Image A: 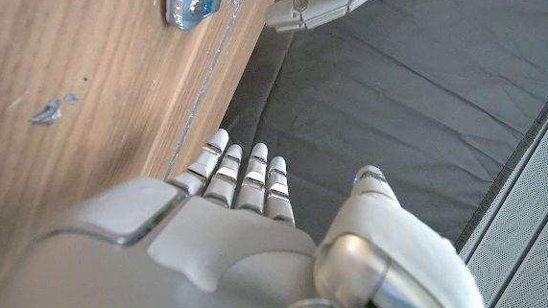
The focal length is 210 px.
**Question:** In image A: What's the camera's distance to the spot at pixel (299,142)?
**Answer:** ~60.9 centimetres

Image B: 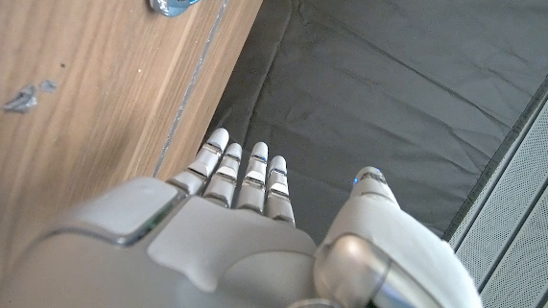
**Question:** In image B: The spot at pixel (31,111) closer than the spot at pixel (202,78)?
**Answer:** yes

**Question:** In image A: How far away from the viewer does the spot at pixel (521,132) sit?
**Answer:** ~65.4 centimetres

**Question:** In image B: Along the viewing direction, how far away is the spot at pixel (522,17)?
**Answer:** ~61.7 centimetres

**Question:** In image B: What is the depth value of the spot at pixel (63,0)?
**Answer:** ~10.1 centimetres

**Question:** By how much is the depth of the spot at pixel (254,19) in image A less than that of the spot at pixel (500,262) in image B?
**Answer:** 62.8 centimetres

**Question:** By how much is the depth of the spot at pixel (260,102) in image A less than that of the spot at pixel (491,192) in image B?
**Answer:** 46.7 centimetres

